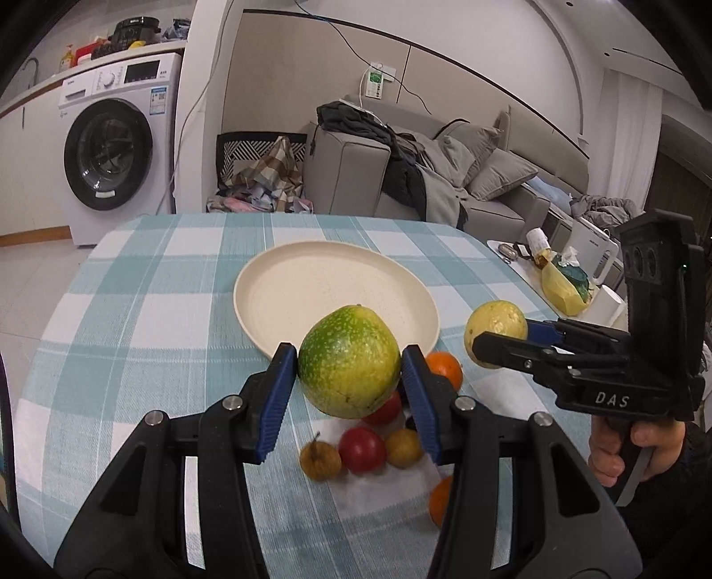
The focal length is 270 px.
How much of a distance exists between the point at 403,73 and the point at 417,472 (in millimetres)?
1871

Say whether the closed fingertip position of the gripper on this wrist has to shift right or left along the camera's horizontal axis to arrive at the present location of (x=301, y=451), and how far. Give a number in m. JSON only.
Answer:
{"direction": "left", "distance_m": 0.028}

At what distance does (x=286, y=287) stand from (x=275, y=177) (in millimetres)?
1271

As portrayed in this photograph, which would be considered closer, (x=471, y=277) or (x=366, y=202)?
(x=471, y=277)

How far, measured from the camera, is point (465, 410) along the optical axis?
0.239 feet

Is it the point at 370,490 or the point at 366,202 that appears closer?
the point at 370,490

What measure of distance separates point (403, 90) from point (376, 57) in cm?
28.4

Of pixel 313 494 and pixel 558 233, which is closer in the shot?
pixel 313 494

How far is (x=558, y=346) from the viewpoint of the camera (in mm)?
164

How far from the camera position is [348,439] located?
0.481 ft

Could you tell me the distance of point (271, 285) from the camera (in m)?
0.28

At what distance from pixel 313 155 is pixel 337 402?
1.31 metres

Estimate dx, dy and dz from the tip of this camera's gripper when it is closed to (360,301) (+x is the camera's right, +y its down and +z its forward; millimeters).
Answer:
(14, -11, 159)

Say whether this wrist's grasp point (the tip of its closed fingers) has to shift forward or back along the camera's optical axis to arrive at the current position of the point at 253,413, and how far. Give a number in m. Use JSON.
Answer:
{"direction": "back", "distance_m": 0.057}

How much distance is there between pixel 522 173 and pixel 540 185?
40.9cm

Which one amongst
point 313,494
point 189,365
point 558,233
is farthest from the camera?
point 558,233

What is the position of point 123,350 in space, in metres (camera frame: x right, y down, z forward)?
(-0.195, 0.062, 0.172)

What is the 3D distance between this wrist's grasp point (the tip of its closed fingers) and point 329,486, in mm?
98

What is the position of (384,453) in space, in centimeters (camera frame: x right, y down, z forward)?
(2.3, 10.9, 14.5)

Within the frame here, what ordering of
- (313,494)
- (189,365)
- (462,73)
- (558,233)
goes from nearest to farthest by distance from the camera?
1. (313,494)
2. (189,365)
3. (558,233)
4. (462,73)

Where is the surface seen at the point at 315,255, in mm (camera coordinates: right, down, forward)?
(-39, -28, 327)

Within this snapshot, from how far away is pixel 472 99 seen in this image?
1512 mm

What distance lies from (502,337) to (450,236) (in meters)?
0.40

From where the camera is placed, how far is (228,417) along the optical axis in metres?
0.07

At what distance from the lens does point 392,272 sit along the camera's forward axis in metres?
0.32

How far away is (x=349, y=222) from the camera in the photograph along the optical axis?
460 millimetres

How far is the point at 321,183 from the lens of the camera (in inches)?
43.75
